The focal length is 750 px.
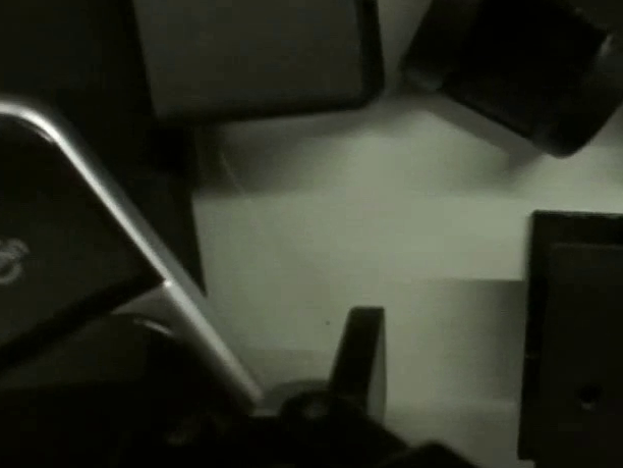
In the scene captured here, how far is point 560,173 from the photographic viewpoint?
0.633 feet

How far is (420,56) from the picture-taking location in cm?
15.8

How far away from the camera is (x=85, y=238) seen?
0.175 m

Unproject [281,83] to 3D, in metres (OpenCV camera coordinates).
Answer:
(-0.006, -0.030, 0.154)

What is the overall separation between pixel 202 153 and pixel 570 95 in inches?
3.97

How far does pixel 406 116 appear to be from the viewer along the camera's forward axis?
0.196 m

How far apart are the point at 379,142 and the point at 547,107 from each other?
0.052m

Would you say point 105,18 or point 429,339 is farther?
point 429,339

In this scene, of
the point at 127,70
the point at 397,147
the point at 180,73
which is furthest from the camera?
the point at 397,147

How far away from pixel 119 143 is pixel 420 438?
0.118m

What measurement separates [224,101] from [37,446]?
0.095 meters

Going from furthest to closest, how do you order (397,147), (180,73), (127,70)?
(397,147)
(127,70)
(180,73)

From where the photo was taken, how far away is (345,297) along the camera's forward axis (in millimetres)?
213

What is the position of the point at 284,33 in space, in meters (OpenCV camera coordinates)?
(-0.005, -0.040, 0.151)

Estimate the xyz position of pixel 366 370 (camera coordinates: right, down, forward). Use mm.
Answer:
(10, 24, 129)

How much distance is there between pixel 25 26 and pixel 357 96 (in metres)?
0.076

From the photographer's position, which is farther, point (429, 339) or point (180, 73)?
point (429, 339)

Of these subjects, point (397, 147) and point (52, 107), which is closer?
point (52, 107)

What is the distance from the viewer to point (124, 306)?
0.179 metres

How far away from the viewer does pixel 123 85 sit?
0.179m

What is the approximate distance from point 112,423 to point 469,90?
115 millimetres

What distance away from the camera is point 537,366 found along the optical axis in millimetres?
164

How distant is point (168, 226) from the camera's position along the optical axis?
0.641ft
